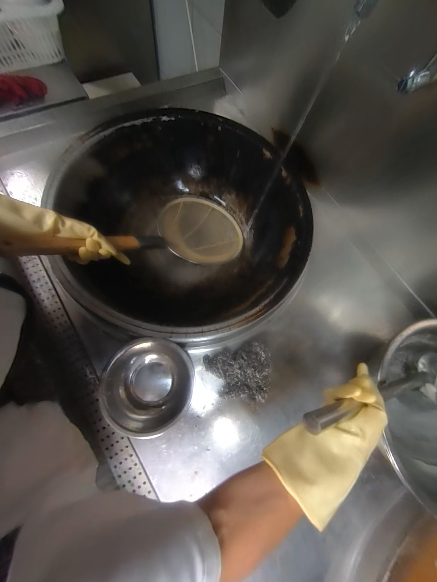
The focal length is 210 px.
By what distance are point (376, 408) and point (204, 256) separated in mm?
600

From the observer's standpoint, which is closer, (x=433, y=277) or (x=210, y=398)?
(x=210, y=398)

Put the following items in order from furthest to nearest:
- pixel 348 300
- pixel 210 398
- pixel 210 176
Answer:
pixel 210 176 → pixel 348 300 → pixel 210 398

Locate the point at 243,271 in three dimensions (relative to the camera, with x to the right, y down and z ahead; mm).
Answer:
(85, -68, 731)

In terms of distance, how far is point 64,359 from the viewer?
49.8cm

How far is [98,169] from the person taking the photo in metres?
0.674

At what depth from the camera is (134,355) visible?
0.477 meters

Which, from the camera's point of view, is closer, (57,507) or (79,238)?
(57,507)

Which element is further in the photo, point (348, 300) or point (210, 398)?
point (348, 300)

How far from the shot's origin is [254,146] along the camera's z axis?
725 millimetres

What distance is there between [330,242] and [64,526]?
83.7 cm

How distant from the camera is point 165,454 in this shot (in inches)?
18.59

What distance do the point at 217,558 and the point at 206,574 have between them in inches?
0.62

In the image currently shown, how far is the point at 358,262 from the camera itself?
691mm

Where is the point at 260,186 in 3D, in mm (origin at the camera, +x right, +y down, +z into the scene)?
(148, -366, 753)

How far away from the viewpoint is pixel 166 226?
30.37 inches

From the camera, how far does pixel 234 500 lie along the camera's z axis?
24.1 cm

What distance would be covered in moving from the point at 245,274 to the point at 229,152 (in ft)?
1.454

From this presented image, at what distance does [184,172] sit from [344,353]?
0.802 m

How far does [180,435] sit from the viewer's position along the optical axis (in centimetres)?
48.4

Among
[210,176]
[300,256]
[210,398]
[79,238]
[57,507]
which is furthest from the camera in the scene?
[210,176]

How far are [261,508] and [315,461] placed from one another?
0.088 metres

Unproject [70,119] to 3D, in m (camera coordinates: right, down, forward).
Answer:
(-0.465, -0.540, 0.675)
